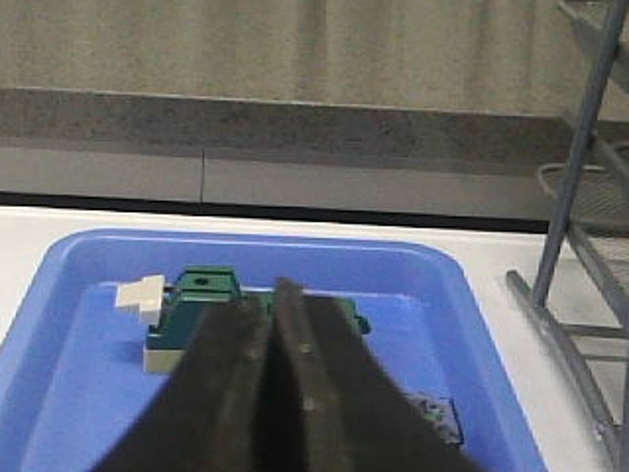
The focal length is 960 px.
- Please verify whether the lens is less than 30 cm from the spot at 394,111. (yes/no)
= no
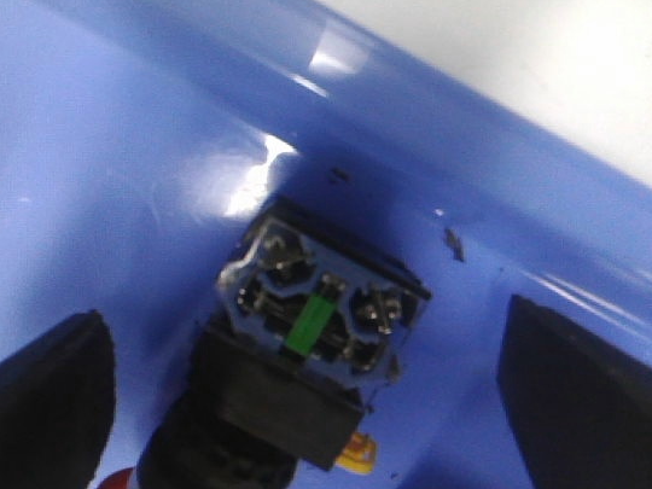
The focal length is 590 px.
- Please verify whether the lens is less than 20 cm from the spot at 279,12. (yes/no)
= yes
